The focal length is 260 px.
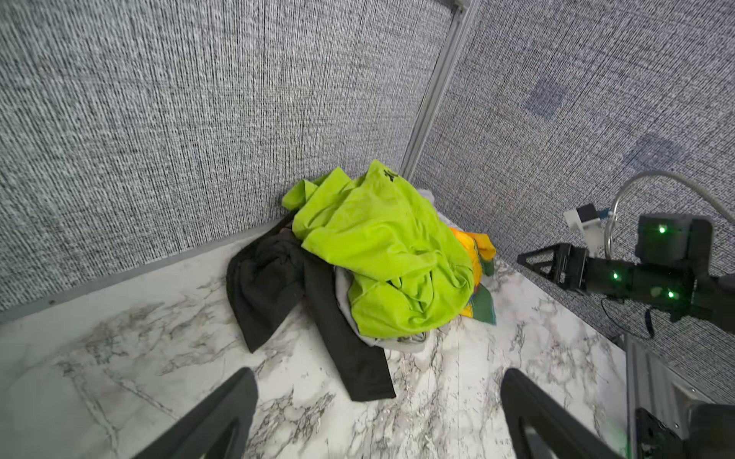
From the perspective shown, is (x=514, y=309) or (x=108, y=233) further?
(x=514, y=309)

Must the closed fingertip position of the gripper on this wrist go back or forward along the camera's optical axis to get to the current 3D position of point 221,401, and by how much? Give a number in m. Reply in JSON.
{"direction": "back", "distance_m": 0.018}

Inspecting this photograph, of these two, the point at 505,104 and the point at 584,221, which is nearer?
the point at 584,221

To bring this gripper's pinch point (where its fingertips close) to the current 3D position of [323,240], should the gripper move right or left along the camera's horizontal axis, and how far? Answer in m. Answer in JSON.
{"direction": "left", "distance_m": 0.079}

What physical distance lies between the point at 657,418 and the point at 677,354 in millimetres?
215

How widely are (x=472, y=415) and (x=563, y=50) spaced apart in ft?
2.300

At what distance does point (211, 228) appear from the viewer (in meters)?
0.496

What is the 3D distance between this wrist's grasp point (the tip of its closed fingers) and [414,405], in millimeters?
335

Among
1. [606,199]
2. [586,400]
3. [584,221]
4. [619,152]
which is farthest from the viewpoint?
[606,199]

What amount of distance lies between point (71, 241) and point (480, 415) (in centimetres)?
63.3

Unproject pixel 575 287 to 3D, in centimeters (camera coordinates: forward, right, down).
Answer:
(40.9, 31.8, 7.9)

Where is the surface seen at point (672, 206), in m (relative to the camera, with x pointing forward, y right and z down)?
(0.523, 0.604, -0.054)

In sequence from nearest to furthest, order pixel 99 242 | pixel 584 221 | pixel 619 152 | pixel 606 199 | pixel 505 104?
pixel 99 242 < pixel 584 221 < pixel 619 152 < pixel 606 199 < pixel 505 104

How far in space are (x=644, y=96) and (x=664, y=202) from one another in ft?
0.671

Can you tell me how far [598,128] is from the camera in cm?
55.7

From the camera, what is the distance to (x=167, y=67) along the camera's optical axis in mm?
332

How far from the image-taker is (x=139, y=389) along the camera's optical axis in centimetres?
29.4

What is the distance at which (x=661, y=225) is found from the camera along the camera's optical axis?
13.18 inches

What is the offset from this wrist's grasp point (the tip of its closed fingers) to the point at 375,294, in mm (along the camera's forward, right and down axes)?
(299, 0, 35)

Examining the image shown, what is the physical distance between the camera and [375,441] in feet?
1.071

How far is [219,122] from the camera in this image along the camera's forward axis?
0.413 meters

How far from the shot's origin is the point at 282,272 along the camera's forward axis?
0.389 meters

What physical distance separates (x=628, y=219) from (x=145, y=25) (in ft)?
2.941

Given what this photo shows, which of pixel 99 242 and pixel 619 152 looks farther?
pixel 619 152

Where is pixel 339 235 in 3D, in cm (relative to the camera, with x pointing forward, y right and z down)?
(39.8, -5.7, 0.2)

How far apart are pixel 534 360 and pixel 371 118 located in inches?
24.51

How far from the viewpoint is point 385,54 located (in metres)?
0.574
